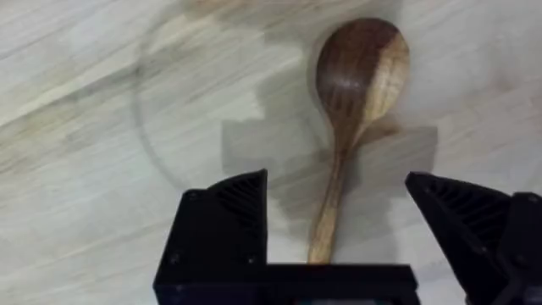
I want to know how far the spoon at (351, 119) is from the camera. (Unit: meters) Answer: Roughly 0.25 m
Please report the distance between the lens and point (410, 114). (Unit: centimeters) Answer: Roughly 26 cm
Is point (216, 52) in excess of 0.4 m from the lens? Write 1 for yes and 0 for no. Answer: 0
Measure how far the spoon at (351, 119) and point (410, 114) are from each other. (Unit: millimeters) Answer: Roughly 51 mm
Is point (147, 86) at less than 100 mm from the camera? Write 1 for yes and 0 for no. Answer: 0
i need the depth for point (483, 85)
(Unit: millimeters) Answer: Roughly 250 mm
